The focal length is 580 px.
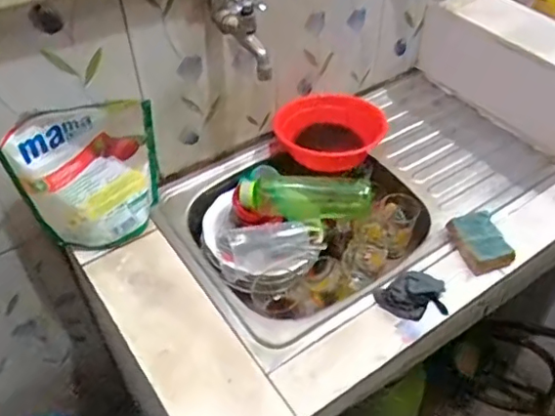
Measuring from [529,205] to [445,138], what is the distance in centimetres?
21.3

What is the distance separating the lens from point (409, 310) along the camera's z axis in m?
0.84

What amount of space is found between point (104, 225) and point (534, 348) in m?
0.97

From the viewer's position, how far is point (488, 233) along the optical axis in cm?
91.6

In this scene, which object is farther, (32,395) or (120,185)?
(32,395)

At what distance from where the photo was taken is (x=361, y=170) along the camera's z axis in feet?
3.52

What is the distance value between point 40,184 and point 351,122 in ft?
1.80

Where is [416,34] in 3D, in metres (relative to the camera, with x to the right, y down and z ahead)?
(0.284, -0.354, 1.160)

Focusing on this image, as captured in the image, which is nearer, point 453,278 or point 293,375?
point 293,375

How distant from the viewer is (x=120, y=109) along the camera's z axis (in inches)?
32.06

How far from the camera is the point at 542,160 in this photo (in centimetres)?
105.2

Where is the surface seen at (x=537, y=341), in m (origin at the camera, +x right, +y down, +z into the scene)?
(0.572, 0.293, 1.250)

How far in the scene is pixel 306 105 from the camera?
1.09 metres

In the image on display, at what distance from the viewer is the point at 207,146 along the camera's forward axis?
101.5 centimetres

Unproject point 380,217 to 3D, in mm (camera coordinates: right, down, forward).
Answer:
(180, 16, 1002)

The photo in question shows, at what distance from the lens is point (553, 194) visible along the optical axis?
3.318 feet

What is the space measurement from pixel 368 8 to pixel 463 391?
948 mm

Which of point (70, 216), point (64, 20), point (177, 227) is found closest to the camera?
point (64, 20)

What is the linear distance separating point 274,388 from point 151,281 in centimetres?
24.7

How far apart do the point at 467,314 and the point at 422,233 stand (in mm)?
188

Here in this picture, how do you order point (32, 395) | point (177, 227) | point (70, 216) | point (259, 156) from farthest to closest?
point (32, 395) → point (259, 156) → point (177, 227) → point (70, 216)

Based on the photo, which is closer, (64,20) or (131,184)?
(64,20)

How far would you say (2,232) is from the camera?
90.1 cm
